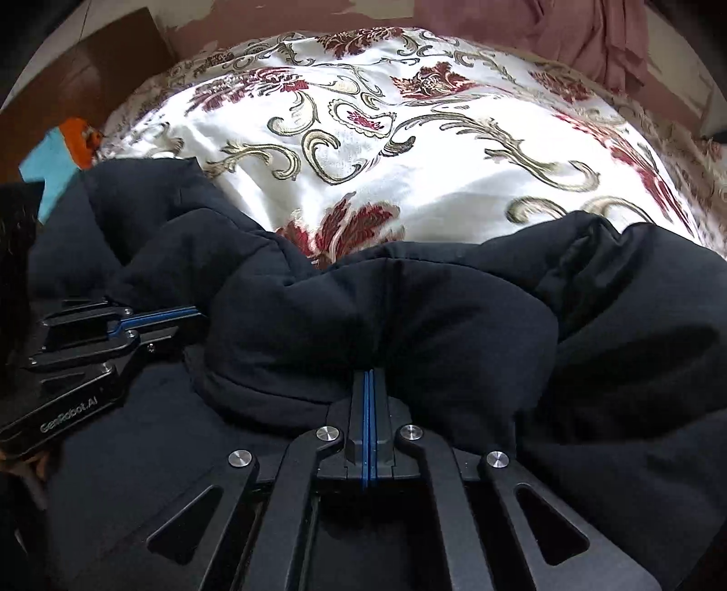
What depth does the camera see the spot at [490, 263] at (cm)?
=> It's 13.1 centimetres away.
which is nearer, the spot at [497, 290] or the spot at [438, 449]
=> The spot at [438, 449], it seems.
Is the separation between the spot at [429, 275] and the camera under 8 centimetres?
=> no
